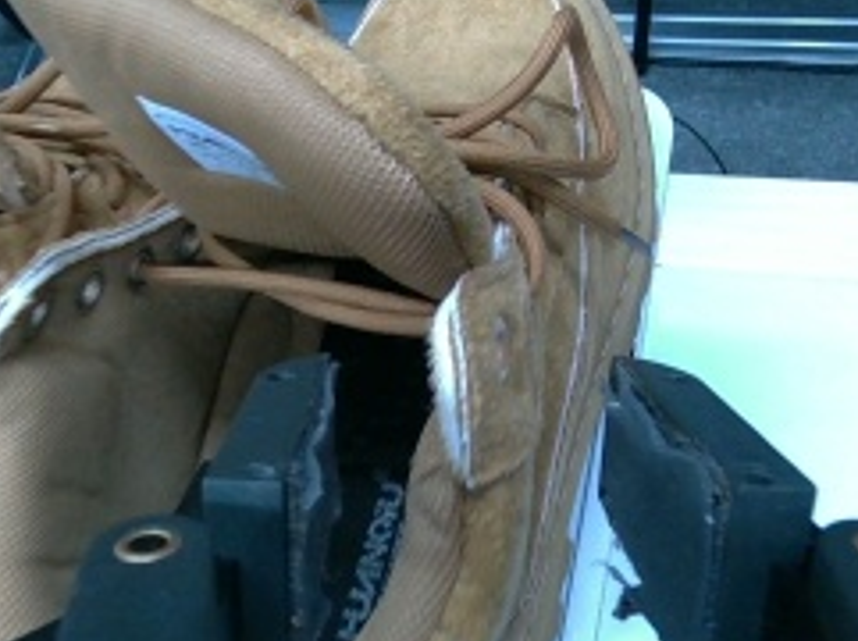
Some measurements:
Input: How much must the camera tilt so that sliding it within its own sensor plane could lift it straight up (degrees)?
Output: 65 deg
